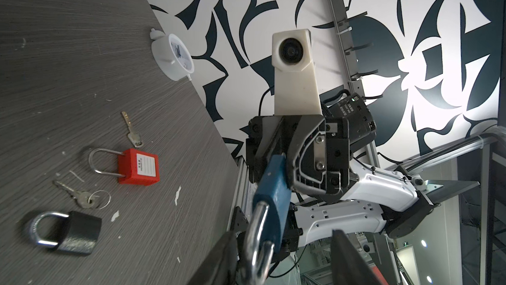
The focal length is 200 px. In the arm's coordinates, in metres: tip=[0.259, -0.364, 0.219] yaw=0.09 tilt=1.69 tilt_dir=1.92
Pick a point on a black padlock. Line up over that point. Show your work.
Black padlock: pixel (80, 226)
Spot straight below the gripper: (272, 247)
Gap right in the picture ≈ -0.028 m
Gap up in the picture ≈ 0.088 m
Picture right, in the arm's axes = (cos(yaw), sin(yaw)) = (cos(0.09), sin(0.09)) = (0.996, 0.090)
Picture up, in the arm's axes = (-sin(yaw), cos(yaw)) = (-0.090, 0.996)
Move = gap right × picture right + gap up × picture up = -0.028 × (0.996, 0.090) + 0.088 × (-0.090, 0.996) = (-0.036, 0.085) m
New position = tip + move = (0.259, -0.364) + (-0.036, 0.085) = (0.223, -0.279) m
Length of the move = √((-0.036)² + 0.085²) = 0.092 m
Lined up already (within 0.02 m)? 0.092 ≥ 0.02, so no
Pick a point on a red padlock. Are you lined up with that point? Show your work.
Red padlock: pixel (138, 169)
Spot straight below the gripper: (272, 247)
Gap right in the picture ≈ -0.046 m
Gap up in the picture ≈ 0.165 m
Picture right, in the arm's axes = (cos(yaw), sin(yaw)) = (cos(0.09), sin(0.09)) = (0.996, 0.090)
Picture up, in the arm's axes = (-sin(yaw), cos(yaw)) = (-0.090, 0.996)
Move = gap right × picture right + gap up × picture up = -0.046 × (0.996, 0.090) + 0.165 × (-0.090, 0.996) = (-0.061, 0.160) m
New position = tip + move = (0.259, -0.364) + (-0.061, 0.160) = (0.198, -0.204) m
Length of the move = √((-0.061)² + 0.160²) = 0.171 m
Lined up (within 0.02 m)? 0.171 ≥ 0.02, so no
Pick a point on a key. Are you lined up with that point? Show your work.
Key: pixel (134, 136)
Spot straight below the gripper: (272, 247)
Gap right in the picture ≈ -0.087 m
Gap up in the picture ≈ 0.208 m
Picture right, in the arm's axes = (cos(yaw), sin(yaw)) = (cos(0.09), sin(0.09)) = (0.996, 0.090)
Picture up, in the arm's axes = (-sin(yaw), cos(yaw)) = (-0.090, 0.996)
Move = gap right × picture right + gap up × picture up = -0.087 × (0.996, 0.090) + 0.208 × (-0.090, 0.996) = (-0.105, 0.199) m
New position = tip + move = (0.259, -0.364) + (-0.105, 0.199) = (0.154, -0.165) m
Length of the move = √((-0.105)² + 0.199²) = 0.225 m
Lined up (within 0.02 m)? 0.225 ≥ 0.02, so no
